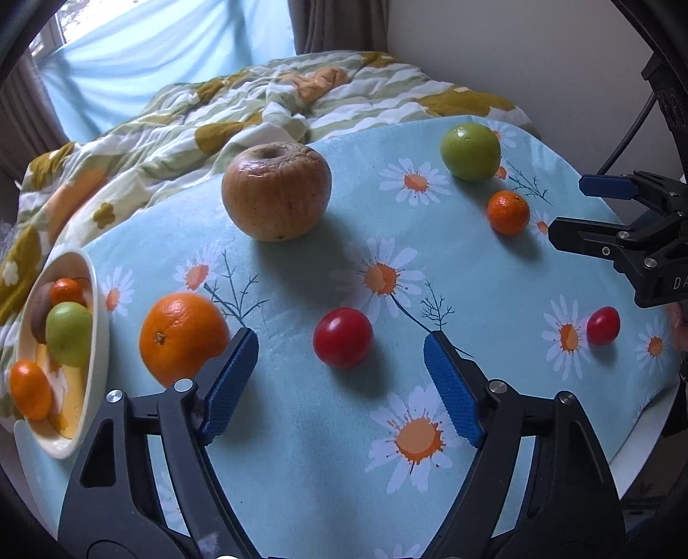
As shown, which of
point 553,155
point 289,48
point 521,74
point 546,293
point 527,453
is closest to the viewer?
point 527,453

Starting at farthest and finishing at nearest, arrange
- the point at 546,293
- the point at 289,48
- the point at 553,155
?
1. the point at 289,48
2. the point at 553,155
3. the point at 546,293

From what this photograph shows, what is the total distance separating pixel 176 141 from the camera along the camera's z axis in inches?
20.57

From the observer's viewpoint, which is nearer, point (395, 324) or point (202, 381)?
point (202, 381)

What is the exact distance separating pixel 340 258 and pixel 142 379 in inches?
6.82

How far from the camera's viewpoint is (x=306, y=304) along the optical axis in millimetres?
165

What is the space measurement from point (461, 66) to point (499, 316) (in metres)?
1.009

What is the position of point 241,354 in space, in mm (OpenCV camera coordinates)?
(-39, 35, 94)

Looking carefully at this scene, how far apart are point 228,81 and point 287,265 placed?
1.022 m

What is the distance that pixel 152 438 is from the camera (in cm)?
11.5

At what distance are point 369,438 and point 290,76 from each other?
87.6 cm

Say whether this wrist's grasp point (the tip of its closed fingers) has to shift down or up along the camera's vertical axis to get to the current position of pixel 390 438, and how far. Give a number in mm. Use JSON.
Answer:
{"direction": "down", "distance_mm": 62}

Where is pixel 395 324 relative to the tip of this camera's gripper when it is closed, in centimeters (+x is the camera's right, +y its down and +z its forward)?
(3.3, 0.2, 2.5)

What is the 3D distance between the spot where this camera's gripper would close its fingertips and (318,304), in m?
0.038

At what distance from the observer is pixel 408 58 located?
927 millimetres

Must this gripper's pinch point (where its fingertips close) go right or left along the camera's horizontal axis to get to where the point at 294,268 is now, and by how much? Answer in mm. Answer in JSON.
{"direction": "left", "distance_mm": 32}

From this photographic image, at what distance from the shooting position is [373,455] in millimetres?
117

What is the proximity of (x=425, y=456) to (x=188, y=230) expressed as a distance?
242 mm

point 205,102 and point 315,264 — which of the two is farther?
point 205,102

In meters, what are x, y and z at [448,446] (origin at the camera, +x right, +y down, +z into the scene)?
(0.061, 0.104, 0.116)

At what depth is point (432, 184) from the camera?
214 mm

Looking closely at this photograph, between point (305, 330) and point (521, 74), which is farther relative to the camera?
point (521, 74)

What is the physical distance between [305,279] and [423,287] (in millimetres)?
78

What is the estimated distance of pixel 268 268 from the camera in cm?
17.8

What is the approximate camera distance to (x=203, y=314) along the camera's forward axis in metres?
0.124

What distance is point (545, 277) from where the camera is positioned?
165 mm

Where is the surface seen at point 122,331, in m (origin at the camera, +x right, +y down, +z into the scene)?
(-0.178, 0.055, 0.154)
